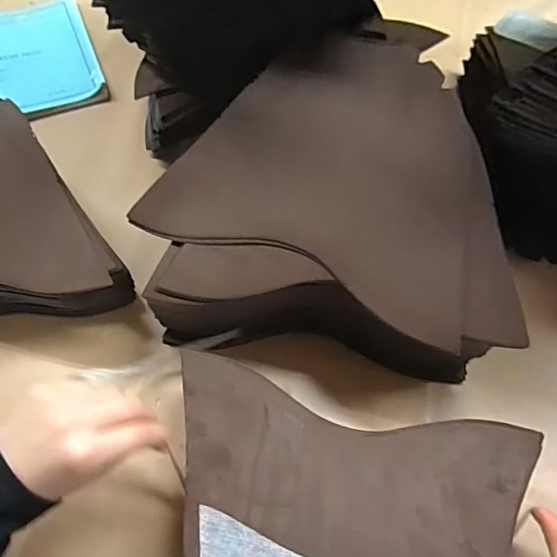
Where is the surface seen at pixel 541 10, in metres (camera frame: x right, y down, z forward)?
(0.332, -0.341, 0.722)

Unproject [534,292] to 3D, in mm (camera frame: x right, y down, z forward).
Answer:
(239, 15, 513)

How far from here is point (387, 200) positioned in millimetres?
394

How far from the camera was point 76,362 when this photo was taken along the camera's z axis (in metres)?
0.441

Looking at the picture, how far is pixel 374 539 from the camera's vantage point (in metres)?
0.322

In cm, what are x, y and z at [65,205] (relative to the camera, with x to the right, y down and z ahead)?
(-18.9, -6.4, 43.0)

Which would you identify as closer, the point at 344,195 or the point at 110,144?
the point at 344,195

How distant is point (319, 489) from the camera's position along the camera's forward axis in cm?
33.9

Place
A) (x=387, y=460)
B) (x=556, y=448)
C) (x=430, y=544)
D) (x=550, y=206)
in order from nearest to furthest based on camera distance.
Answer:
(x=430, y=544) < (x=387, y=460) < (x=556, y=448) < (x=550, y=206)

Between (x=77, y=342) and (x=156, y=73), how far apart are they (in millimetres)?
290

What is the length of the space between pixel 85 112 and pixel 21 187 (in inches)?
7.30

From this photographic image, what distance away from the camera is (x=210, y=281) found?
0.384 metres

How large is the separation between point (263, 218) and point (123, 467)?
230 millimetres

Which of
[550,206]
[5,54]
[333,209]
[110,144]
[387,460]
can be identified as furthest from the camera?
[5,54]

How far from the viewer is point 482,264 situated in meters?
0.386

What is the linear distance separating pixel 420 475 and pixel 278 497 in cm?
10.0

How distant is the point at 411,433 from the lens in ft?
1.210

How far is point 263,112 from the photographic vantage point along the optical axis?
416 mm

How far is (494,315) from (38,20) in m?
0.663

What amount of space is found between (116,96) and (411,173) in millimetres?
384

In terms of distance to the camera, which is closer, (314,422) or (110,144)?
(314,422)

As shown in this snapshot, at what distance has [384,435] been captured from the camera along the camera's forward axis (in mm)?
366

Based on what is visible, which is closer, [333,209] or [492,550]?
[492,550]
